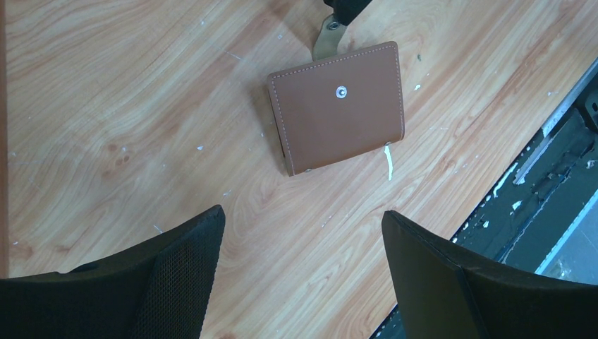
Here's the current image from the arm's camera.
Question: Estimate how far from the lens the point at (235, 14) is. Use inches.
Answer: The depth is 8.7 inches.

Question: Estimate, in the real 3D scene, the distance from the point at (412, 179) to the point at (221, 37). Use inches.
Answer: Best guess: 8.0 inches.

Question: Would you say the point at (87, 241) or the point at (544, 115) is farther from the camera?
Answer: The point at (544, 115), I'd say.

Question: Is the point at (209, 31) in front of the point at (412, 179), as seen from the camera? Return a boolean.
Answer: True

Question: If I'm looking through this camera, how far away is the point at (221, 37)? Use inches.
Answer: Close to 8.7 inches.

